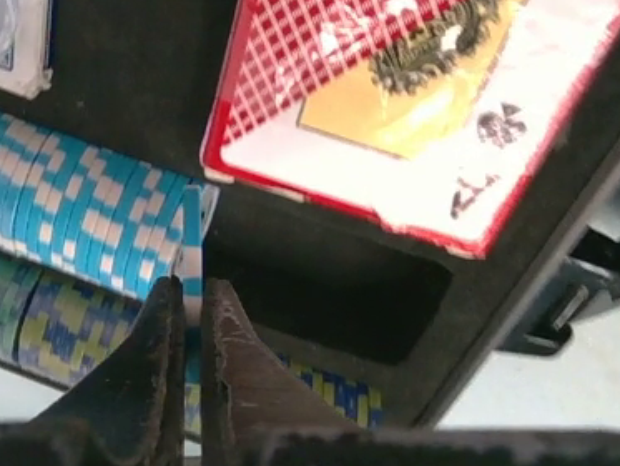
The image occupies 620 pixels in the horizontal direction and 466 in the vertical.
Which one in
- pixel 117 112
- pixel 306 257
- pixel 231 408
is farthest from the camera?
pixel 306 257

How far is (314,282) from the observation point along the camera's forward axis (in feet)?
0.692

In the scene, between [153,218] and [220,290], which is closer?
[220,290]

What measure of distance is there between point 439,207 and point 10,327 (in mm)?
129

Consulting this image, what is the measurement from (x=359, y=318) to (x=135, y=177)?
0.077 meters

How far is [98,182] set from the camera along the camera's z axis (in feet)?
0.552

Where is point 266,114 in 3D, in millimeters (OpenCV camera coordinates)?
(-9, -25, 149)

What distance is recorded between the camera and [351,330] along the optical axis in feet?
0.676

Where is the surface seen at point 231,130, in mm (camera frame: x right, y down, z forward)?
(-17, -22, 153)

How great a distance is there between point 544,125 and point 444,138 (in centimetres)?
1.8

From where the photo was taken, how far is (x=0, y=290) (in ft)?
0.665

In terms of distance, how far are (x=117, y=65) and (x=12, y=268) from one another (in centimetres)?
8.2

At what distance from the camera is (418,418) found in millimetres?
216

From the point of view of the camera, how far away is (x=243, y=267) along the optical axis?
20.9cm

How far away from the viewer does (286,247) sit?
0.204m

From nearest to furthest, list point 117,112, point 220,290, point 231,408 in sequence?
1. point 231,408
2. point 220,290
3. point 117,112

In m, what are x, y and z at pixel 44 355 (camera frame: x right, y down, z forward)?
(-0.080, 0.037, 0.206)

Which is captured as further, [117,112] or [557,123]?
[117,112]

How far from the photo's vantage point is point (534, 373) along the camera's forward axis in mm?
269

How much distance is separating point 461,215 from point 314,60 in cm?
4.6

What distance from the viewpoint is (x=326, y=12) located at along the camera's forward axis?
0.134 meters

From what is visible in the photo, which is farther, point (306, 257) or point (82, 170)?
point (306, 257)

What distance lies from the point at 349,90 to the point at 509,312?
7.3 centimetres
